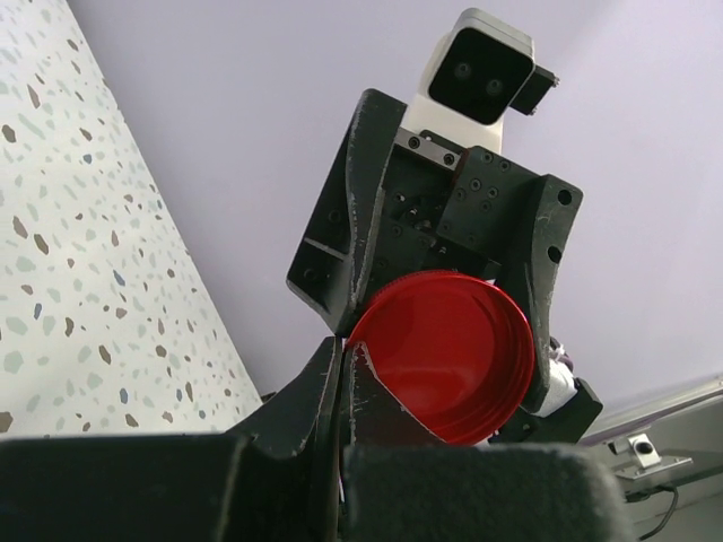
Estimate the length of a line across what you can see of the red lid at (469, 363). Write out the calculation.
True span: about 6.2 cm
Edge pixels: (390, 285), (515, 409)
Apparent span = sqrt((515 - 390)^2 + (409 - 285)^2) = 176 px
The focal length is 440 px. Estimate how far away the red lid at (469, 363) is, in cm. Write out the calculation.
Distance from the camera = focal length * true span / apparent span = 440 * 6.2 / 176 = 15.5 cm
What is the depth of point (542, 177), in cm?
21.7
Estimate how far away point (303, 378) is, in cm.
10.7
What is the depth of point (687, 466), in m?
0.798
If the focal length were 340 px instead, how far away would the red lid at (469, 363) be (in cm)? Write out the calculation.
Distance from the camera = focal length * true span / apparent span = 340 * 6.2 / 176 = 12.0 cm
